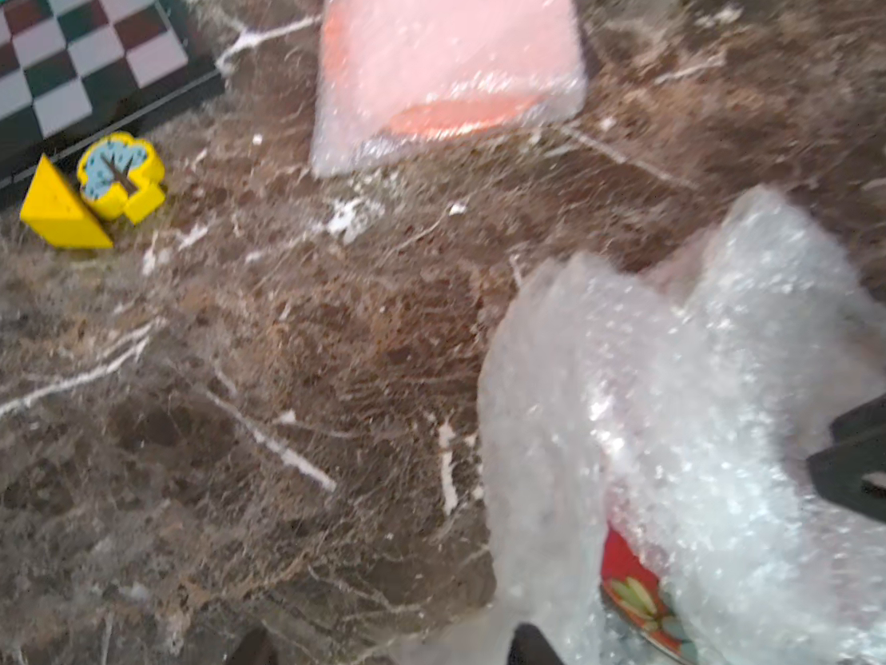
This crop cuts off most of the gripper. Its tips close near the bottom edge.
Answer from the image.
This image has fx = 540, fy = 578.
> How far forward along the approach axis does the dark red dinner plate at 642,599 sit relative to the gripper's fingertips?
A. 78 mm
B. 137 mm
A
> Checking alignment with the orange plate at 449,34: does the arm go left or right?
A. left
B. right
B
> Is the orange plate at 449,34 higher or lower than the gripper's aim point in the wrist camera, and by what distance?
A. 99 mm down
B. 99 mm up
B
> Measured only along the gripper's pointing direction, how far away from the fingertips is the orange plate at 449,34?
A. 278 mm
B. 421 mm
A
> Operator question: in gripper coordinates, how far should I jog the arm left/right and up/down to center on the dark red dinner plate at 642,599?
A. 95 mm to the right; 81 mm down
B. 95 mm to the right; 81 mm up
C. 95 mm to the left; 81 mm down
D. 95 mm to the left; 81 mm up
A
